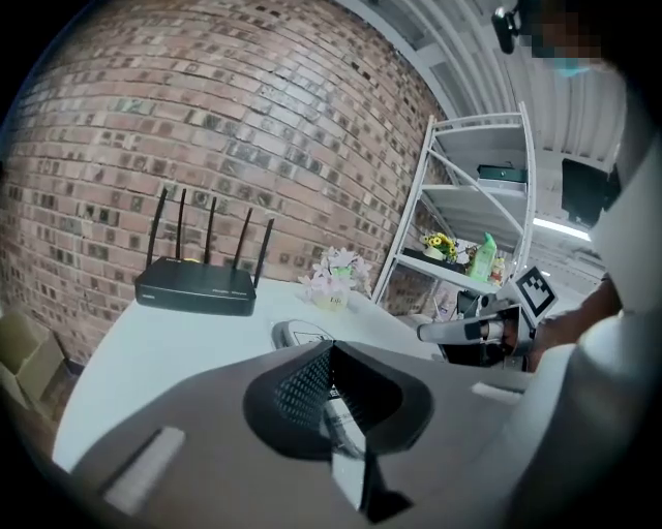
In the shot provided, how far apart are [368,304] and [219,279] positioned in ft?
1.892

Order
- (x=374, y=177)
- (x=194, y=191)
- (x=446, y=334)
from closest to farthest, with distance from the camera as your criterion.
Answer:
(x=446, y=334), (x=194, y=191), (x=374, y=177)

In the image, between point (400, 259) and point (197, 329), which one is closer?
point (197, 329)

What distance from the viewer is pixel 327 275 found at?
1.438 feet

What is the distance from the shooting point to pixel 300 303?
46.7 centimetres

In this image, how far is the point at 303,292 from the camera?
556 millimetres

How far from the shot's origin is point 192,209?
372 mm

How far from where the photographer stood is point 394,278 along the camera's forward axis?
3.199ft

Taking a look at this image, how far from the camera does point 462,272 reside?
0.605m

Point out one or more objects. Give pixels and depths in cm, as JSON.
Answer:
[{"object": "bag", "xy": [302, 334], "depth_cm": 26.9}]

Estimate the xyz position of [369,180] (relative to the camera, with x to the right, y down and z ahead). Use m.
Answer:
(0.186, -0.381, 0.663)

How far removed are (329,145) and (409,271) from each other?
922 mm

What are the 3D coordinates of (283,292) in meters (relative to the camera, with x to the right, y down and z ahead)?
(-0.151, 0.102, 0.496)

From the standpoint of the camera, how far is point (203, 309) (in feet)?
0.818

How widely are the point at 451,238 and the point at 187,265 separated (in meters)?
1.788

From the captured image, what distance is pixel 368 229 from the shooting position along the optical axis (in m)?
0.744

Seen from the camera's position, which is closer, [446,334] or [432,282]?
[446,334]

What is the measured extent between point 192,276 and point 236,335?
174 mm
